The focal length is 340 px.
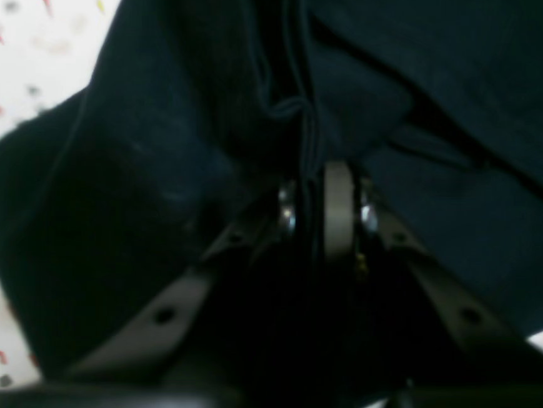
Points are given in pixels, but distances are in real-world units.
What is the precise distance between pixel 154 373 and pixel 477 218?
11.9 cm

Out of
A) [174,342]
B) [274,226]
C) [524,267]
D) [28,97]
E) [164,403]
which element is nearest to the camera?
[164,403]

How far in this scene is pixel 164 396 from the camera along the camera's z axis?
3.9cm

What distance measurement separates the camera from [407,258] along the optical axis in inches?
2.93

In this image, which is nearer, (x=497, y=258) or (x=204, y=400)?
(x=204, y=400)

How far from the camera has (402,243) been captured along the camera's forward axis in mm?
80

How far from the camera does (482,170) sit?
0.396 ft

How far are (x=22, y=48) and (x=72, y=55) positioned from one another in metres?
0.029

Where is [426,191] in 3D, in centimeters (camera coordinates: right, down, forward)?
(6.1, -0.5, 12.6)

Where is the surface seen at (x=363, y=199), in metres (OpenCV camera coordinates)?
(0.027, -0.001, 0.096)

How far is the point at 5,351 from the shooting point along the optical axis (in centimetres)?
21.0

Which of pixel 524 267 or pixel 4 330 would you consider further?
pixel 4 330

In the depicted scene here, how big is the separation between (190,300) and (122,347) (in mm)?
14

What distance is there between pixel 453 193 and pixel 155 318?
11.1cm

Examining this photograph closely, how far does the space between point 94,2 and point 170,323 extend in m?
0.183

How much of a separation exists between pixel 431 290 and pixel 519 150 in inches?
3.45

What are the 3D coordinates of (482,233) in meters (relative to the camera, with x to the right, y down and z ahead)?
(0.082, 0.012, 0.121)

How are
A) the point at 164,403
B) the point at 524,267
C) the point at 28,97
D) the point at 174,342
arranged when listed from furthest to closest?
the point at 28,97 > the point at 524,267 > the point at 174,342 > the point at 164,403

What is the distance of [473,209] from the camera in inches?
4.78

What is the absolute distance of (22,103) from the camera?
19.6cm

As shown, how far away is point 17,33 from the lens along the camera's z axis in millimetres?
194

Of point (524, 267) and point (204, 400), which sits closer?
point (204, 400)

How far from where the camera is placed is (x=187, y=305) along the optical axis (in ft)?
0.223
